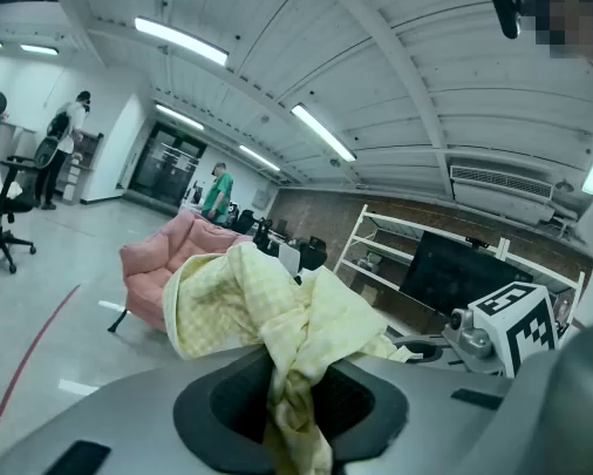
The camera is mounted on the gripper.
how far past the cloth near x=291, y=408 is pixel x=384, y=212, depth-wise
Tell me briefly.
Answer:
3.16 m behind.
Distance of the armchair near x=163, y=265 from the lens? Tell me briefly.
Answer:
1.01 m, roughly.
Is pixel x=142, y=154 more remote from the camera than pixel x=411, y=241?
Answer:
yes
